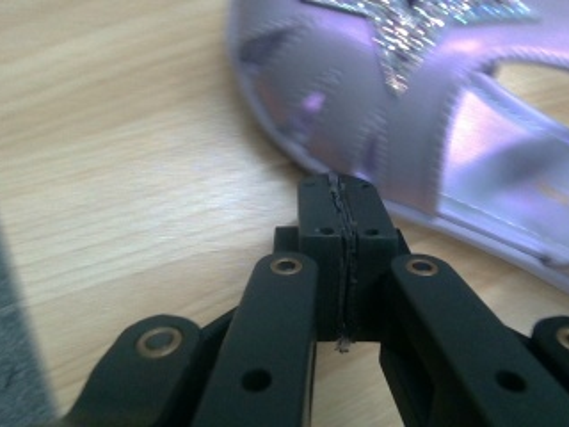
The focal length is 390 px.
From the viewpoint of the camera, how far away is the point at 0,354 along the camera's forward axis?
0.100m

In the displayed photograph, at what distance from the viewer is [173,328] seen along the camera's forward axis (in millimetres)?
63

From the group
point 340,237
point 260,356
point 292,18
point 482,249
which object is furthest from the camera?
point 482,249

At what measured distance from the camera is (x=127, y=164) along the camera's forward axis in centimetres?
11.5

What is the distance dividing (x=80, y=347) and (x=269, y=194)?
6.5 cm

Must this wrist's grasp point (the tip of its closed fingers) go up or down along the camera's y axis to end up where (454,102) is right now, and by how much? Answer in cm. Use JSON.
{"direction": "up", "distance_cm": 2.3}

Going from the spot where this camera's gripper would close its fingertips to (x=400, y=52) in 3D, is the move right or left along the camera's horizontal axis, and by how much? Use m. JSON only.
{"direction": "right", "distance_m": 0.018}

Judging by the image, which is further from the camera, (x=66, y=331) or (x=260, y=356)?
(x=66, y=331)

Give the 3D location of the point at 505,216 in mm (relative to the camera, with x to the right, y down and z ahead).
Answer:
(70, 1, 117)

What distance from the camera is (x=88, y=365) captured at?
101 millimetres

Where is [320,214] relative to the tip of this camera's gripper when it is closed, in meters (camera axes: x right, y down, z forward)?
(-0.003, 0.005, -0.022)

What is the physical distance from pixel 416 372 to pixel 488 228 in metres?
0.066

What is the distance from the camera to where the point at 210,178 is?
0.386ft

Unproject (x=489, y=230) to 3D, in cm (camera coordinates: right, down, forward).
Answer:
(6.4, 0.5, 11.6)

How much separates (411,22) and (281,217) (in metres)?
0.064

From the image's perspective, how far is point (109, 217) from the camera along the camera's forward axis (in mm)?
111

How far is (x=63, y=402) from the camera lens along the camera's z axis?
0.323 feet

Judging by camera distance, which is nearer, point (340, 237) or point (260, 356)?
point (260, 356)

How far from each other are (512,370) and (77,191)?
0.111m

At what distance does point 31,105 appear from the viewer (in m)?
0.115

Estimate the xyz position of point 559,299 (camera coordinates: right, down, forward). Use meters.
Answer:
(0.093, 0.029, 0.125)

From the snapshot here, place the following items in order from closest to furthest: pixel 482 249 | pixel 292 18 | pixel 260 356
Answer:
pixel 260 356, pixel 292 18, pixel 482 249

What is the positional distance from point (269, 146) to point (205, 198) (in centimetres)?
2.6

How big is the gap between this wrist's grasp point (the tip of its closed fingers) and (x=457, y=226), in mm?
44

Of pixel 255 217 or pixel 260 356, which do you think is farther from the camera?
pixel 255 217

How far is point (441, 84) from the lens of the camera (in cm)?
9.4

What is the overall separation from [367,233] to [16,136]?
102 millimetres
